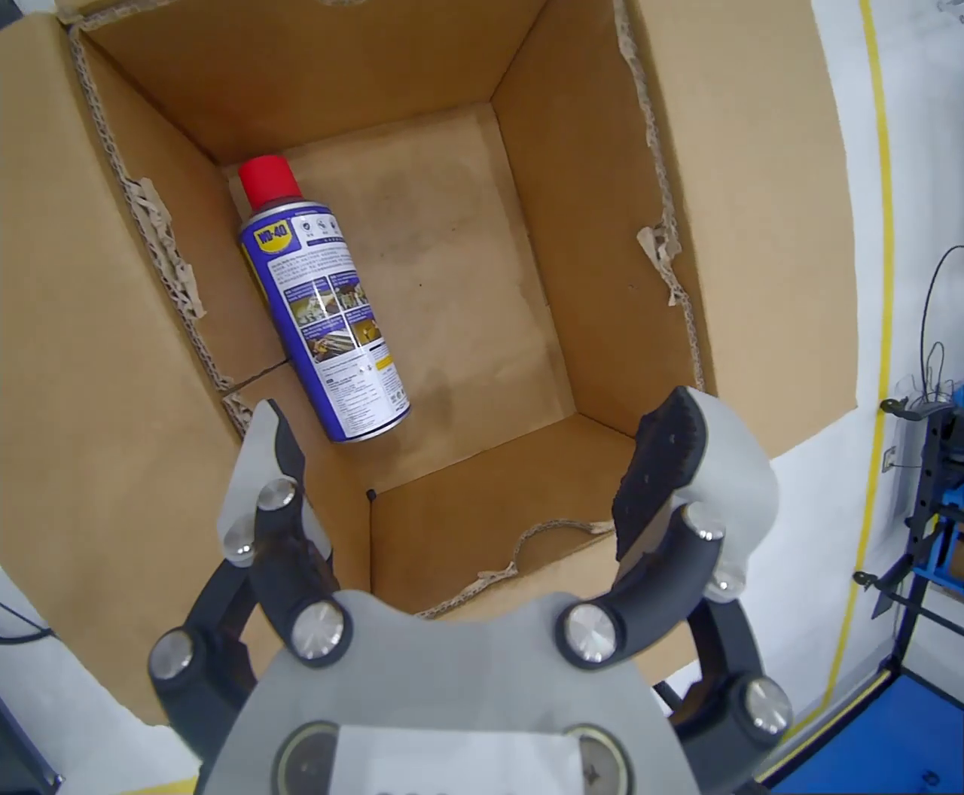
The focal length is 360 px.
- real length of the blue spray can?
- ~19.3 cm
- What's the actual width across the blue spray can?
- ~6.1 cm
